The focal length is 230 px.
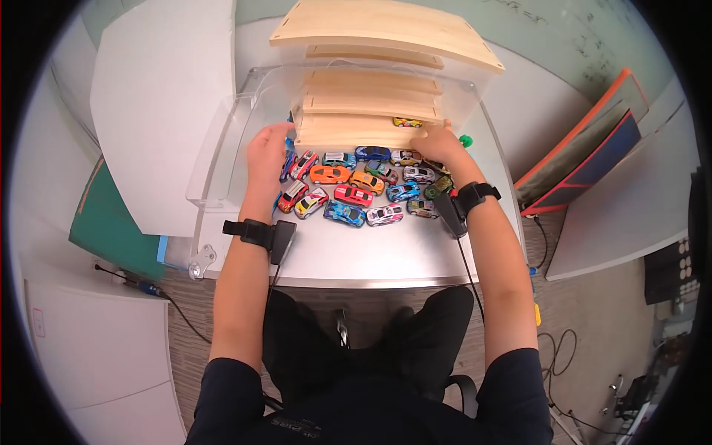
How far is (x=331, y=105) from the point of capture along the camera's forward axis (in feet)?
1.38

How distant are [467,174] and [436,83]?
258 millimetres

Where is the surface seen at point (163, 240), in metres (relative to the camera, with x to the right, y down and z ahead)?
(-0.984, 0.087, 0.842)

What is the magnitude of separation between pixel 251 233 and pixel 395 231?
0.797ft

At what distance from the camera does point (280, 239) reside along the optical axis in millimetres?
338

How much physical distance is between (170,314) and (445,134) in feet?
4.98

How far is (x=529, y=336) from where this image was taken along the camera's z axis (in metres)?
0.21

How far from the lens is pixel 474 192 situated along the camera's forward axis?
29.9 cm

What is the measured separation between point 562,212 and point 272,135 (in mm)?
2031

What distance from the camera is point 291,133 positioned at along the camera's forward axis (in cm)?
43.1

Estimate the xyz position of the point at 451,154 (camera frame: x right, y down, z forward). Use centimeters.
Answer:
(14.9, -10.9, 32.6)

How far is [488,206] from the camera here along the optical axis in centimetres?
29.0

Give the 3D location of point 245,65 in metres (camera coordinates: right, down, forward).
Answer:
(-0.357, -0.502, 0.530)

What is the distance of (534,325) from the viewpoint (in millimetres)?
213

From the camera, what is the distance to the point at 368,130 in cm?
45.1

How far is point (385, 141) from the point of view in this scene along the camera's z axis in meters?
0.45

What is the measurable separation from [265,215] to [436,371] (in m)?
0.55

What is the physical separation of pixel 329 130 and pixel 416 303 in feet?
2.99
